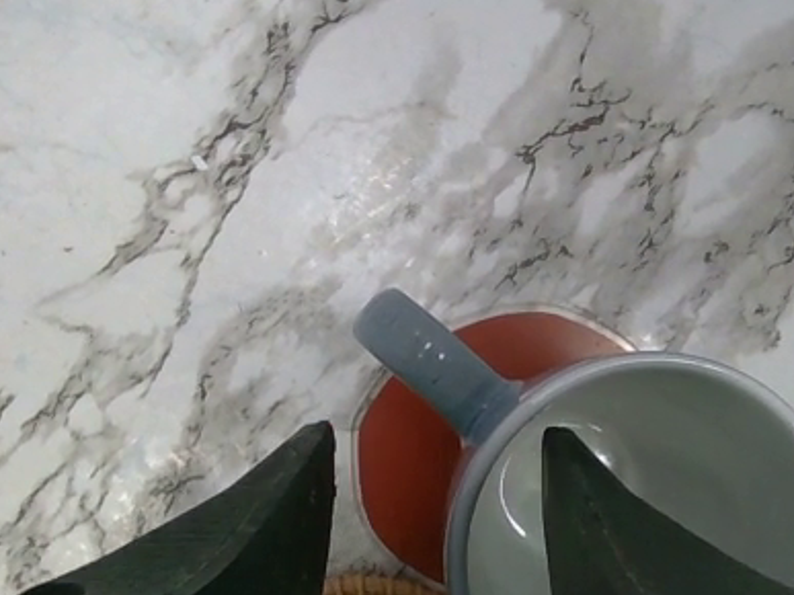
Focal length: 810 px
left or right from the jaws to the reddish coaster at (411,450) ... Left.
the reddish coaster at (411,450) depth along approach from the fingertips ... 3.7 centimetres.
